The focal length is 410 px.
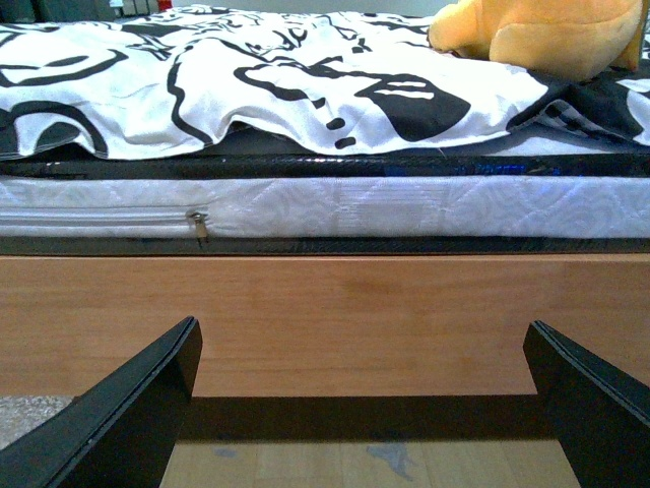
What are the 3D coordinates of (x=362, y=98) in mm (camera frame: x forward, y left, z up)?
(299, -28, 112)

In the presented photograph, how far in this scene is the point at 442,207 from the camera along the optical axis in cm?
31.0

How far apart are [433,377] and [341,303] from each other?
0.127 m

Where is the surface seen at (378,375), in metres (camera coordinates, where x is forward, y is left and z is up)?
(0.390, -0.052, -0.121)

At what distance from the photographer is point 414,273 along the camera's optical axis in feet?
1.100

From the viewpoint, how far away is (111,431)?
6.4 centimetres

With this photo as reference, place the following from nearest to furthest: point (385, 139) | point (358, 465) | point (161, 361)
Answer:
point (161, 361), point (385, 139), point (358, 465)

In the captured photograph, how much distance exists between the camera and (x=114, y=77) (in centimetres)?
31.7

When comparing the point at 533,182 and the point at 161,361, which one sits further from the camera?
the point at 533,182

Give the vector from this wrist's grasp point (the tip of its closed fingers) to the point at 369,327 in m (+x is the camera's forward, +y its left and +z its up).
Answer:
(0.256, -0.030, -0.047)

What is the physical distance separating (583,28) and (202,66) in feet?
1.030

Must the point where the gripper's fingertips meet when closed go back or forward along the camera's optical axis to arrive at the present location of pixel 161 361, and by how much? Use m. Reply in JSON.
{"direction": "back", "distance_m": 0.023}

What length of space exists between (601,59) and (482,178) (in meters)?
0.173

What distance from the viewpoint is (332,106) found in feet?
0.982

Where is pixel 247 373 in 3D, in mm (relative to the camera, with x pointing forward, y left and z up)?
(385, 74, -118)

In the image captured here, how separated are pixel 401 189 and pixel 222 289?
16.6 centimetres

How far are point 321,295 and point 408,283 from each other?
0.242ft

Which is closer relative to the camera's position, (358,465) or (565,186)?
(565,186)

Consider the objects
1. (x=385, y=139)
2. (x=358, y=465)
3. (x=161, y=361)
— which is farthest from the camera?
(x=358, y=465)

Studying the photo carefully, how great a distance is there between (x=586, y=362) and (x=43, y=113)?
35.6 cm

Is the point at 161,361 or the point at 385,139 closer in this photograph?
the point at 161,361

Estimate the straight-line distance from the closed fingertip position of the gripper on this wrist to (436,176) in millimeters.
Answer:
227

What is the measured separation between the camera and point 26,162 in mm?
297

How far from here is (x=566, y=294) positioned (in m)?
0.344

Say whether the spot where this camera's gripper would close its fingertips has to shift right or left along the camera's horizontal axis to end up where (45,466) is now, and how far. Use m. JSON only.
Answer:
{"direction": "left", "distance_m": 0.048}

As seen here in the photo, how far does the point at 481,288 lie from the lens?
341 mm

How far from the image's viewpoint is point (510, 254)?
0.335 m
